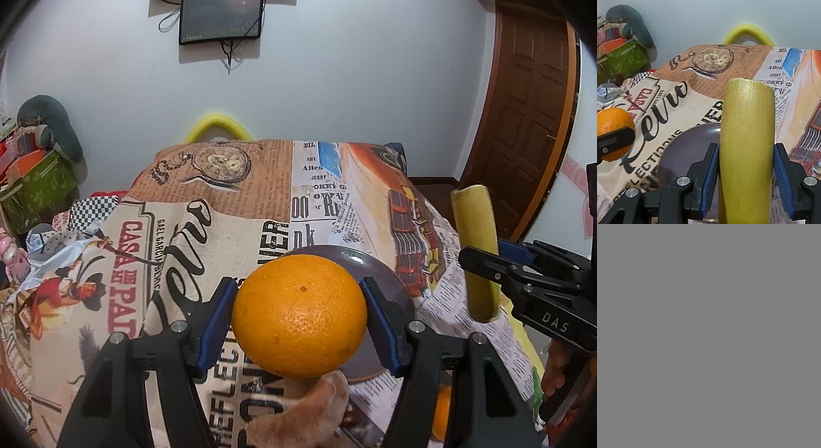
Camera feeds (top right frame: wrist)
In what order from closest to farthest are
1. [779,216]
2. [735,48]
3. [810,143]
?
[779,216]
[810,143]
[735,48]

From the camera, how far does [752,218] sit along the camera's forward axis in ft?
0.280

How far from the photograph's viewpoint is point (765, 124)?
0.106m

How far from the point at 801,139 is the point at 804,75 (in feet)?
0.644

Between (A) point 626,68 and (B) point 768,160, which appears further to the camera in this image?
(A) point 626,68

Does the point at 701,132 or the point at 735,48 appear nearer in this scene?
the point at 701,132

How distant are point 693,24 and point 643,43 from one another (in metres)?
0.509

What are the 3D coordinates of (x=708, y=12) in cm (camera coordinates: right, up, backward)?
(-3.9, 76.0, -118.6)

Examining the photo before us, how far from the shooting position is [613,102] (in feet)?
1.470

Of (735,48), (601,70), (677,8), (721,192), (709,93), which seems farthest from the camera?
(601,70)

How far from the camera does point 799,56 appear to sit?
444mm

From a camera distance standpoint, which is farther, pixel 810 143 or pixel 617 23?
pixel 617 23

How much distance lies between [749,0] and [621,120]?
1.212m

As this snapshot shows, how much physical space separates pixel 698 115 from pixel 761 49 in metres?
0.322

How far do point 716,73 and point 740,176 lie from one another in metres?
0.433

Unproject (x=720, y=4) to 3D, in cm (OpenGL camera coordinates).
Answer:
(5.0, 78.7, -111.4)

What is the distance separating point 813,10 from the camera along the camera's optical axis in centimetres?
87.3

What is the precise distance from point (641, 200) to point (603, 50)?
60.69 inches

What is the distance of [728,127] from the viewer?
11.0cm

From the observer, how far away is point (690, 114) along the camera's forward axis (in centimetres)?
41.1

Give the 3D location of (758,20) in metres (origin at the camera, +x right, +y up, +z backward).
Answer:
(0.330, 0.660, -1.090)

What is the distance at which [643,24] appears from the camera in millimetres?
1368

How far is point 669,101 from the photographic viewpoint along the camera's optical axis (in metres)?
0.427
